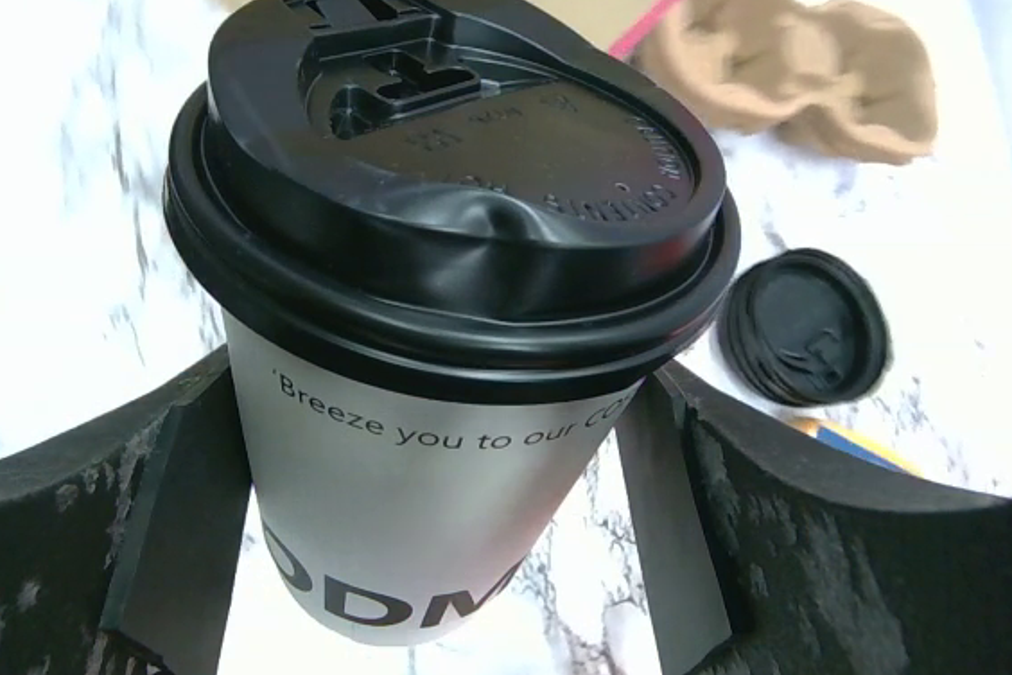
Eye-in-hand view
Prompt: Planning a pinch grasp on the black lid near x=806, y=341: how wide is it (mm)? Roughly is fine. Spell it out.
Response: ninety-six millimetres

Prompt: What's the depth of the black lid near x=806, y=341 in this frame (mm)? Roughly is fine. Spell it out.
Response: four hundred fourteen millimetres

Prompt: Need depth of the takeout coffee near x=454, y=225 from the camera. [mm] Roughly is fine. Spell it out.
Response: seventy-seven millimetres

